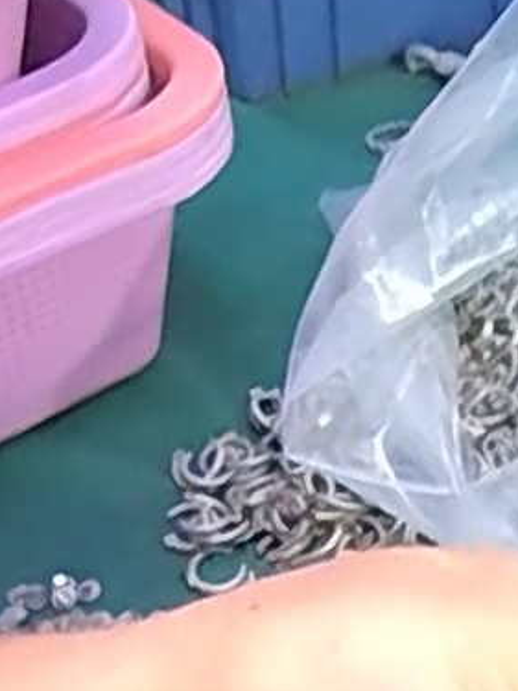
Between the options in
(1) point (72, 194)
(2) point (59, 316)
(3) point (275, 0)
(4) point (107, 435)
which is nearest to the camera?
(1) point (72, 194)

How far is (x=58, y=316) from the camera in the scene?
306 millimetres

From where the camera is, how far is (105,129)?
279mm

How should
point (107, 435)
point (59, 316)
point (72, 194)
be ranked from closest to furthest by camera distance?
point (72, 194) → point (59, 316) → point (107, 435)

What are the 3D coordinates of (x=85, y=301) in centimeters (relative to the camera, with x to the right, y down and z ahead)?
(-4.5, -1.1, 30.8)

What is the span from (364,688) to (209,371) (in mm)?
195

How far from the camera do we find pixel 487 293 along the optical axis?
1.154 feet

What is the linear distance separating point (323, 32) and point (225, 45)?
4.1cm

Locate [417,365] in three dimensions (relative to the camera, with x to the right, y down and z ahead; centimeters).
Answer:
(3.8, 0.5, 28.0)

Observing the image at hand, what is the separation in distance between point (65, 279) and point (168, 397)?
0.209 ft

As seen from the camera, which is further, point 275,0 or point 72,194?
point 275,0

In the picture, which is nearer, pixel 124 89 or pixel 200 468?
pixel 124 89

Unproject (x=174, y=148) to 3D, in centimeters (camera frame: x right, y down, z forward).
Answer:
(-2.0, -4.7, 28.2)

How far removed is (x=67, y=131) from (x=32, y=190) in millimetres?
18

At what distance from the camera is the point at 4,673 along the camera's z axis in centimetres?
18.9

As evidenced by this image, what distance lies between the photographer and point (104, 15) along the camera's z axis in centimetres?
29.6

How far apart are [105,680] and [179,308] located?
20.5 cm

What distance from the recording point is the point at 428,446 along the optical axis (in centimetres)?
27.3

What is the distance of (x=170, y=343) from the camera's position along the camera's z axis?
36.1 centimetres

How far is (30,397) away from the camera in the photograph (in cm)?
32.7

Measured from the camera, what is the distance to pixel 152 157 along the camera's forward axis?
279mm

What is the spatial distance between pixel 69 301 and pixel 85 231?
28 mm
